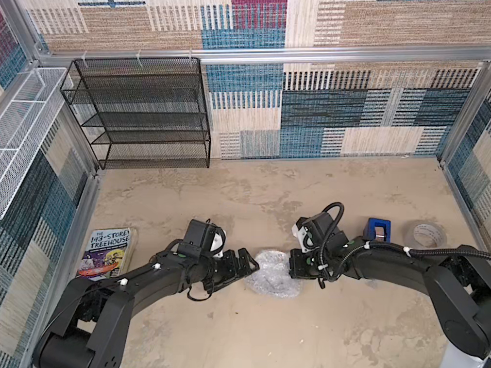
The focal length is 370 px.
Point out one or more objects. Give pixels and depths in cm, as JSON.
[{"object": "blue tape dispenser", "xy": [371, 224], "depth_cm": 99.9}, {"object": "black wire shelf rack", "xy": [130, 112], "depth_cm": 112.1}]
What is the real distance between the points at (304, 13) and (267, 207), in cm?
53.2
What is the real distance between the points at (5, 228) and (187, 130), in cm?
56.3
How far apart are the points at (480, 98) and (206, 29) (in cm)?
79.5
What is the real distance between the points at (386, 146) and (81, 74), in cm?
95.8
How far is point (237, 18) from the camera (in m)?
0.900
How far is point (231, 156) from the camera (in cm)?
125.8
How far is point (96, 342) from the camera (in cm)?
45.9
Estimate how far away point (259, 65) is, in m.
1.006
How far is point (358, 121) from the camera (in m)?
1.171
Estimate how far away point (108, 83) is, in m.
1.040
